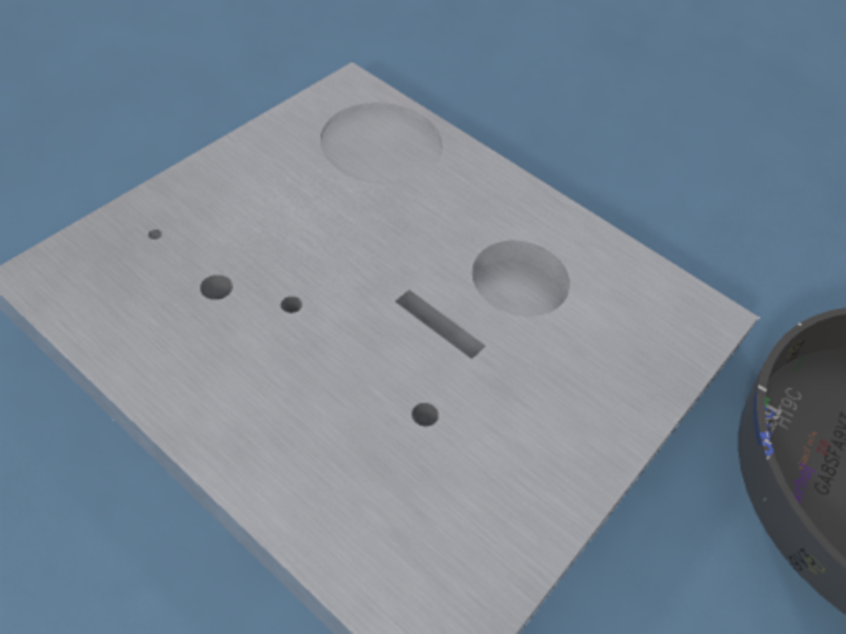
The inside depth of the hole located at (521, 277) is 12 millimeters.
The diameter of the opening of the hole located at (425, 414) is 9 millimeters.
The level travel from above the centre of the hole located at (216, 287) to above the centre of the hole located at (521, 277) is 111 millimeters.
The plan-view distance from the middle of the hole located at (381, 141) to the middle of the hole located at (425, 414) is 133 millimeters.
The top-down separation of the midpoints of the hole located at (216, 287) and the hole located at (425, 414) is 88 millimeters.
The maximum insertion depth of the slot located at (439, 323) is 9 millimeters.
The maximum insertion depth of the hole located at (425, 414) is 14 millimeters.
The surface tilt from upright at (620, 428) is 90°.
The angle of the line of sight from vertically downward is 38°.
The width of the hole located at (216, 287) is 11 millimeters.
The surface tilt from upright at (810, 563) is 8°.
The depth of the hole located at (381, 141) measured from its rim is 3 millimeters.
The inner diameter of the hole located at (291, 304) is 8 millimeters.
